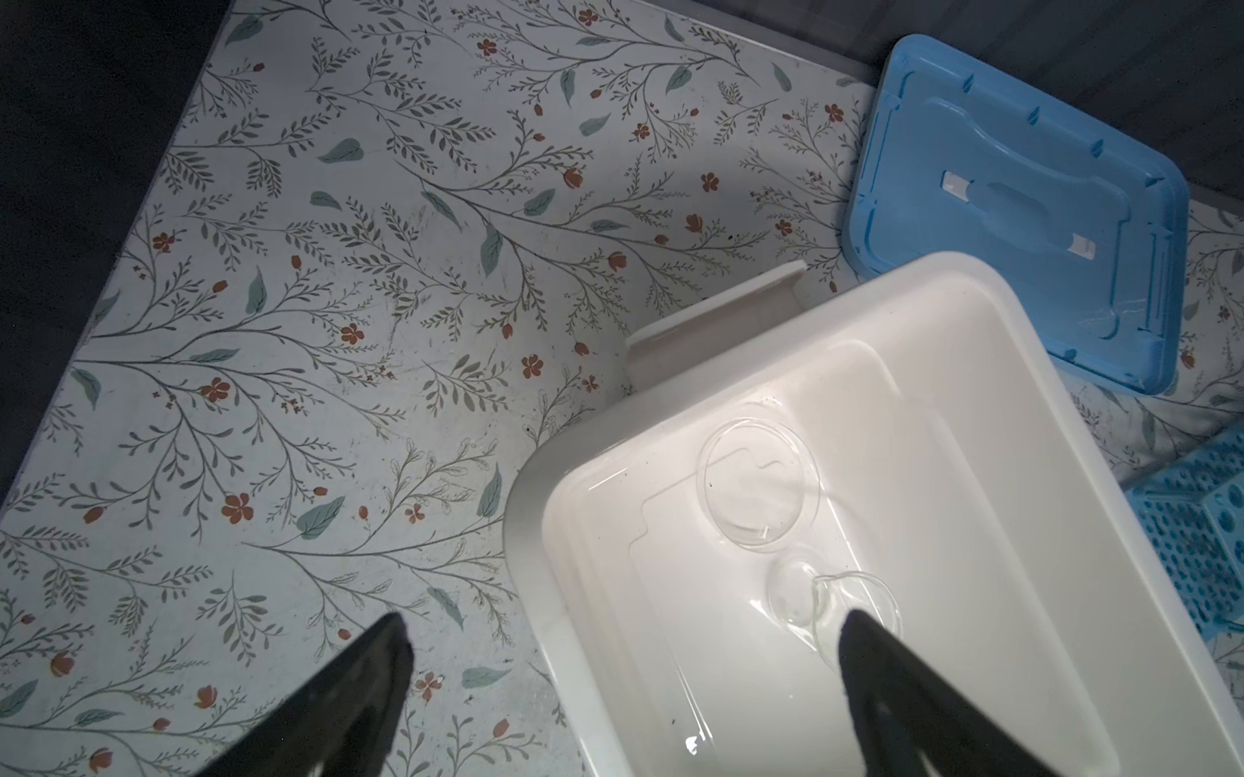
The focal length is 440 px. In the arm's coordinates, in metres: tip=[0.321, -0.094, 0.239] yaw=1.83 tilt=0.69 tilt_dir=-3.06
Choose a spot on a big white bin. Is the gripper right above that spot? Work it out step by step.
Big white bin: at (969, 497)
Where the gripper would land: (572, 535)
Offset right in the image: about 0.201 m
Offset up in the image: about 0.024 m
Image right, in the arm's axes = (cos(yaw), sin(yaw)) = (cos(1.83), sin(1.83)) = (-0.256, 0.967)
Image up, in the arm's axes = (-sin(yaw), cos(yaw)) = (-0.967, -0.256)
Move = offset right * image right + offset up * image up = 0.201 * (-0.256, 0.967) + 0.024 * (-0.967, -0.256) = (-0.075, 0.188) m
Goal = tip + move = (0.321, -0.094) + (-0.075, 0.188) = (0.246, 0.094) m
Length of the move = sqrt((-0.075)^2 + 0.188^2) = 0.202 m
Lined up (within 0.02 m)? 0.202 >= 0.02, so no
